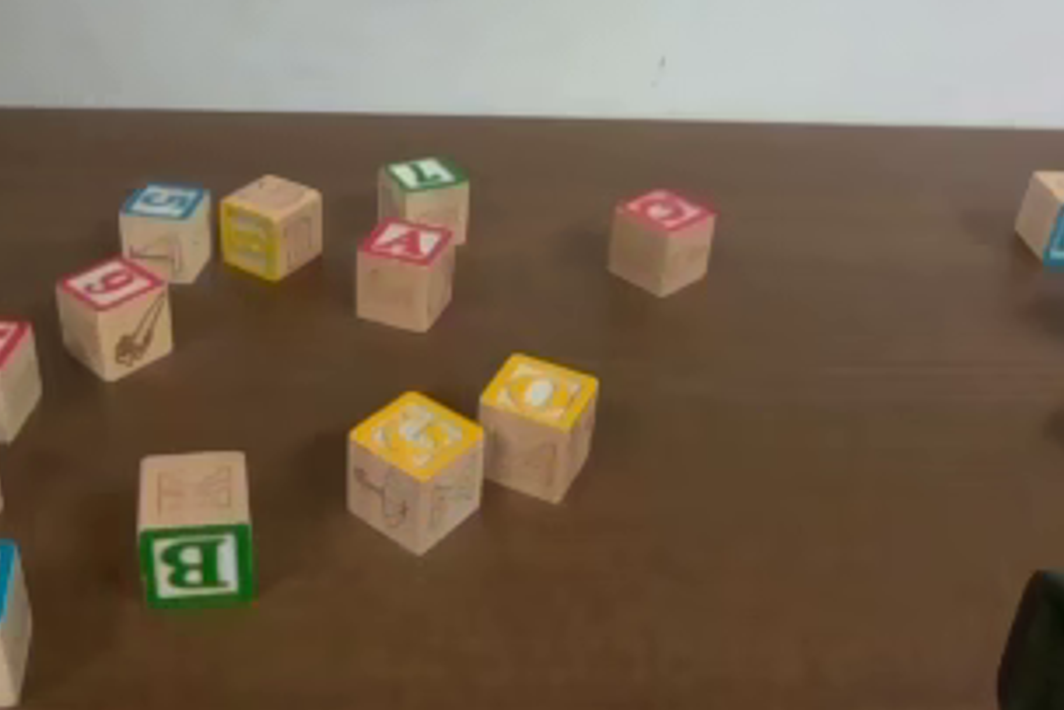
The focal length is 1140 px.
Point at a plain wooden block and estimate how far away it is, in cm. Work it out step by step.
Location: (117, 334)
Opposite edges: (63, 341), (168, 294)
Size in the image = √((168 − 63)² + (341 − 294)²) = 115 px
True size ≈ 4.2 cm
Distance from the camera = focal length × true size ÷ size in the image = 1140 × 4.2 ÷ 115 = 41.6 cm
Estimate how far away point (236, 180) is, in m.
0.543
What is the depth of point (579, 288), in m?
0.466
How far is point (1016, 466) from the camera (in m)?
0.374
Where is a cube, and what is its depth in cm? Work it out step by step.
Location: (537, 400)
Opposite edges: (512, 489), (553, 366)
Size in the image = √((553 − 512)² + (489 − 366)²) = 130 px
True size ≈ 4.1 cm
Distance from the camera = focal length × true size ÷ size in the image = 1140 × 4.1 ÷ 130 = 36.0 cm
